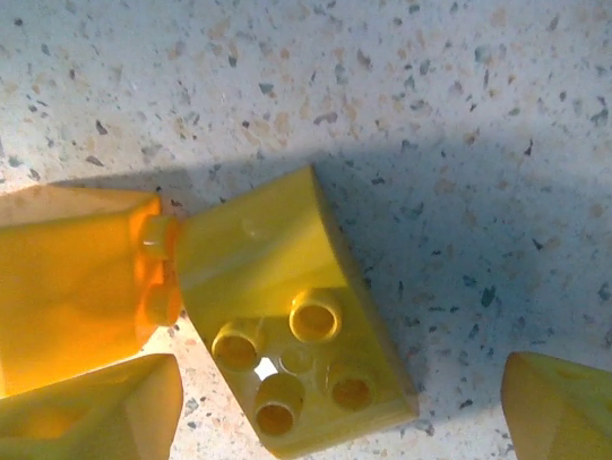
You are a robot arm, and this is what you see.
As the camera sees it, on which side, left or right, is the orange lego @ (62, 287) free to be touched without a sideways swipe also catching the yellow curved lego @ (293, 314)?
left
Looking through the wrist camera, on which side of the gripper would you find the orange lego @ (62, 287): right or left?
left
